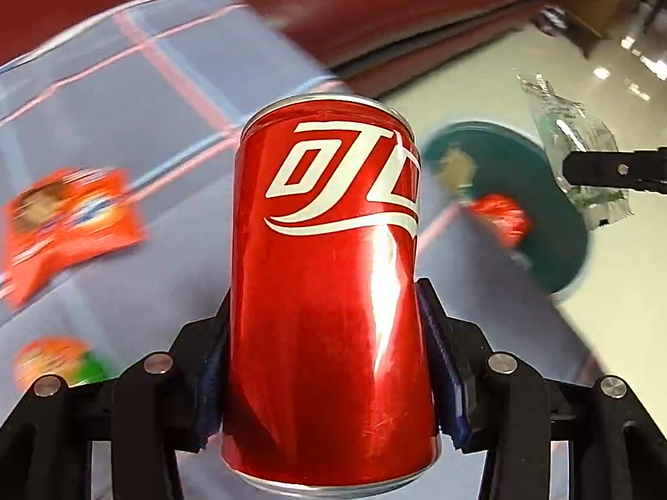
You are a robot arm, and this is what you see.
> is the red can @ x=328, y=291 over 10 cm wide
no
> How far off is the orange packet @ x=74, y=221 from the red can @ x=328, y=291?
19.5 cm
